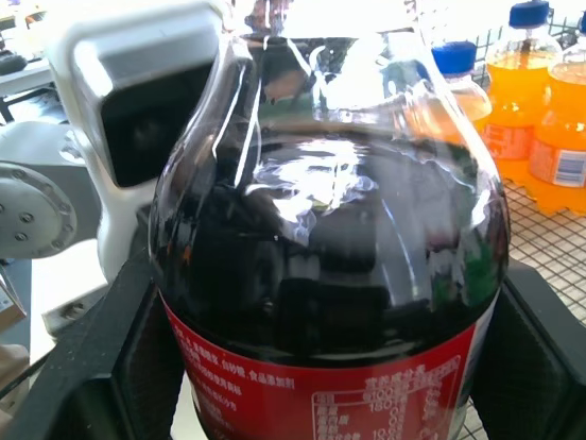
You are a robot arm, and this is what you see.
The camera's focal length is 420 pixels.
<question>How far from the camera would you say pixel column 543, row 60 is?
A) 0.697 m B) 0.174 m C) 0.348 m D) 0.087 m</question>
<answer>C) 0.348 m</answer>
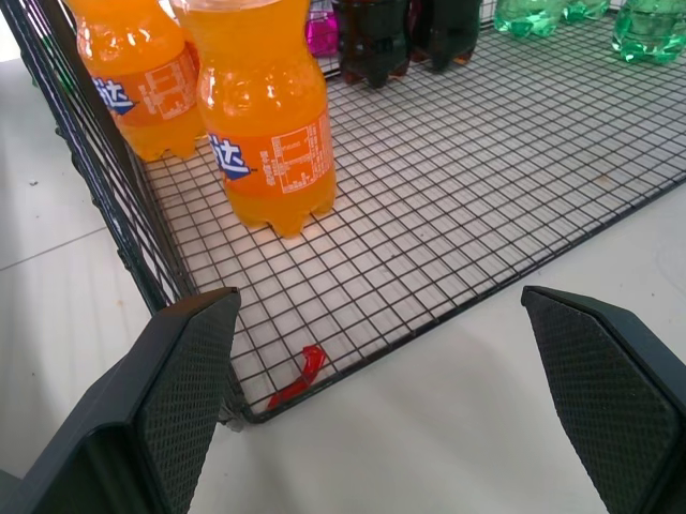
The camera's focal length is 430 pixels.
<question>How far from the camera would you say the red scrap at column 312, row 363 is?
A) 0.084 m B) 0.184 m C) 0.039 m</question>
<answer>B) 0.184 m</answer>
